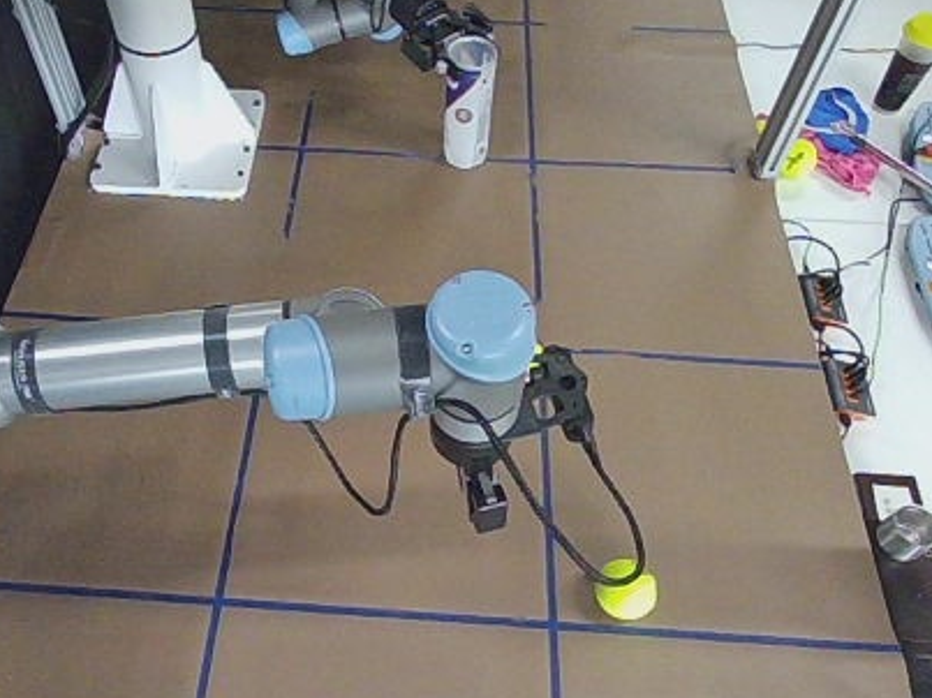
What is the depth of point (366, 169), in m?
1.45
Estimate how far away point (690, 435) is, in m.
1.15
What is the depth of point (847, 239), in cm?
149.9
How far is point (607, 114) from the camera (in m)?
1.54
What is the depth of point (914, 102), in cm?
168.6
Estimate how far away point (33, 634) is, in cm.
99.9
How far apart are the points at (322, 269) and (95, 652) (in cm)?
63.2
